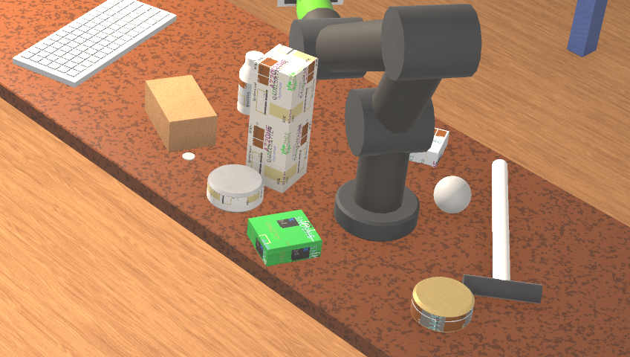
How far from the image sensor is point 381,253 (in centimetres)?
205.5

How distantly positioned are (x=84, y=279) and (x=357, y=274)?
43.43 inches

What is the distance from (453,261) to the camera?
2.06 m

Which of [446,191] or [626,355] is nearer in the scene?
[626,355]

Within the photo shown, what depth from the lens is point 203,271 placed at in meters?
3.02

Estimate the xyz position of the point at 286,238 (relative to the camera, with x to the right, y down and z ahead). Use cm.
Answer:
(-4.1, 8.5, 201.4)

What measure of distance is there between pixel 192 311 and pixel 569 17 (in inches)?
69.72

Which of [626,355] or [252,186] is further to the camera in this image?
[252,186]

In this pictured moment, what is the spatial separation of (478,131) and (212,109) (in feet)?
4.87

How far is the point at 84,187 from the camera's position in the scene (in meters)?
3.24

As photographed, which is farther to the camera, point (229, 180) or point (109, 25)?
point (109, 25)

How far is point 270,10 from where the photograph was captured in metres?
4.03

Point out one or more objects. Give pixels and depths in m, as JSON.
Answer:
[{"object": "keyboard", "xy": [94, 41], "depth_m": 2.455}]

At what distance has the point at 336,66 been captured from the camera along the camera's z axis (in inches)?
83.69

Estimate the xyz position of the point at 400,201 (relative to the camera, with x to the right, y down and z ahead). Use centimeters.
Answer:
(12.5, 3.3, 208.7)

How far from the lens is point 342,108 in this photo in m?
2.38

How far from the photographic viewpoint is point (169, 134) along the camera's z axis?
86.77 inches

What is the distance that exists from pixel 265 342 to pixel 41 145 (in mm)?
853
